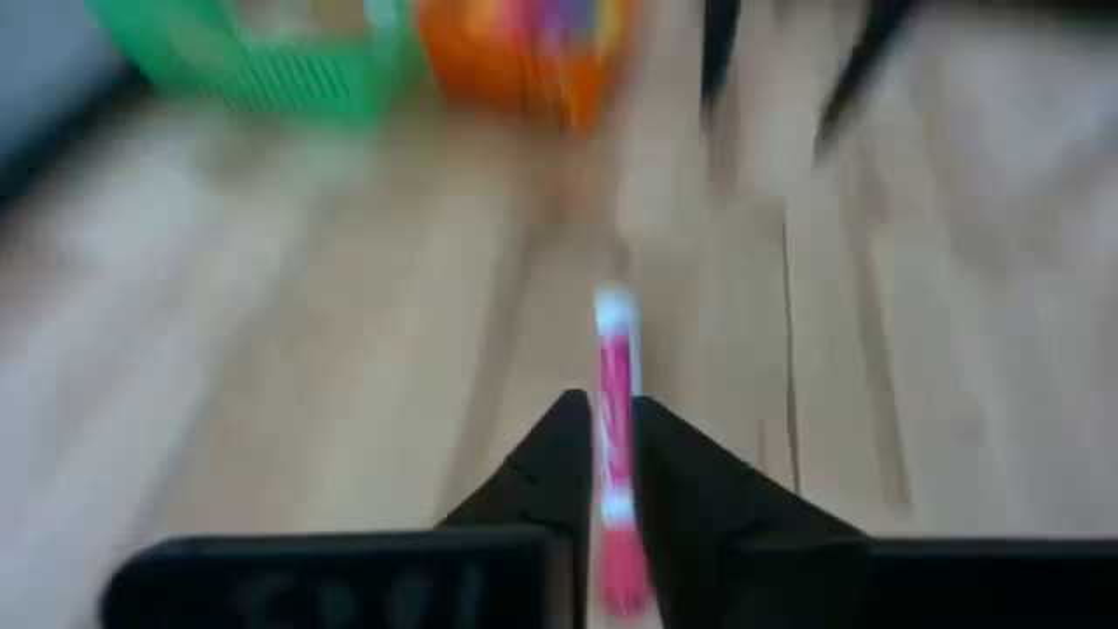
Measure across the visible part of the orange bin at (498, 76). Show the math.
Real span ≈ 11.0 cm
Edge pixels: (432, 67), (619, 67)
Span in the image = 619 - 432 = 187 px
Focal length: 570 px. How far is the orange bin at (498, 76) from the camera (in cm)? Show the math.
Depth = focal length * real span / span in the image = 570 * 11.0 / 187 = 33.5 cm
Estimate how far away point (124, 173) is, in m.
0.27
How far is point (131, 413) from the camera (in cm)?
20.5
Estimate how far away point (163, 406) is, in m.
0.21
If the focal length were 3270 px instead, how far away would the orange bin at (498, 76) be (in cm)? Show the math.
Depth = focal length * real span / span in the image = 3270 * 11.0 / 187 = 192.4 cm
